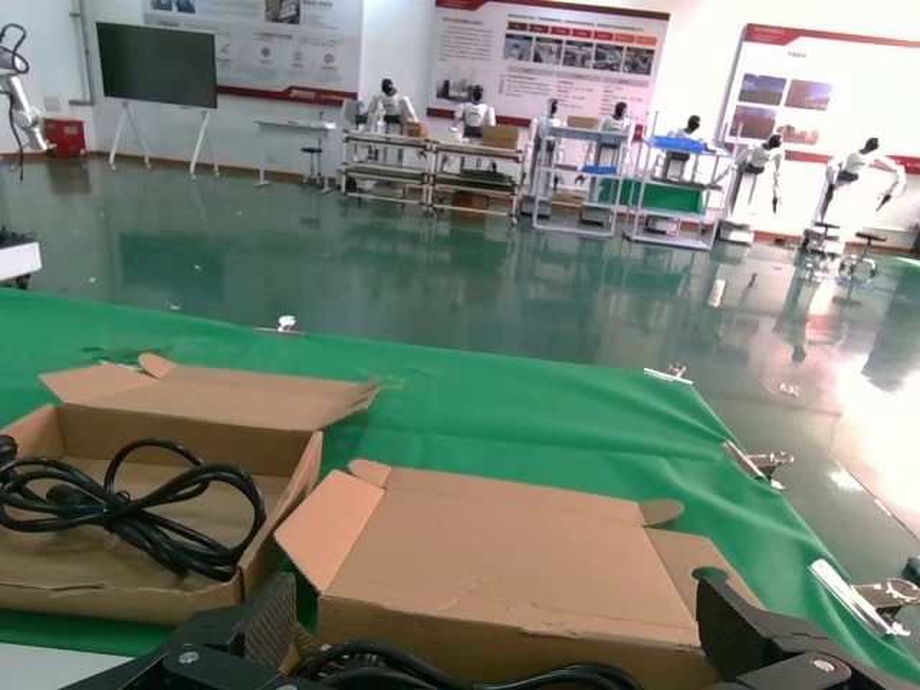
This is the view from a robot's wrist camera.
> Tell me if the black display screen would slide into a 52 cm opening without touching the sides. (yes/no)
no
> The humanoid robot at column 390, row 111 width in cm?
about 53.2 cm
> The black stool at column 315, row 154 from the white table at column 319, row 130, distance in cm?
about 29.3 cm
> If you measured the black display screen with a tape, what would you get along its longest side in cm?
about 130.2 cm
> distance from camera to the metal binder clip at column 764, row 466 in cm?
about 63.7 cm
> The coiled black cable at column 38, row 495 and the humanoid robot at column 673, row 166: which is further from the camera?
the humanoid robot
